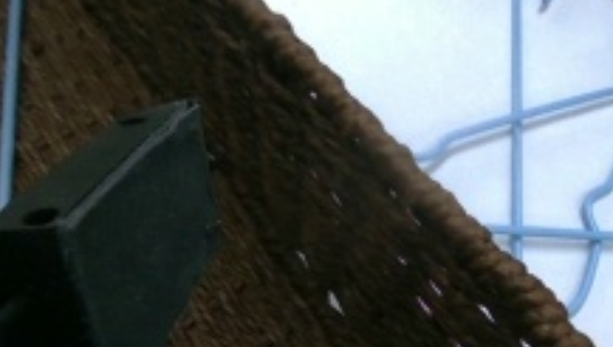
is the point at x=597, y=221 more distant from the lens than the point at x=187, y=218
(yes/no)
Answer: yes
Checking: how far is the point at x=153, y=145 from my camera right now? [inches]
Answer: approximately 3.4 in
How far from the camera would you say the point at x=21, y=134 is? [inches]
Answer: approximately 11.1 in
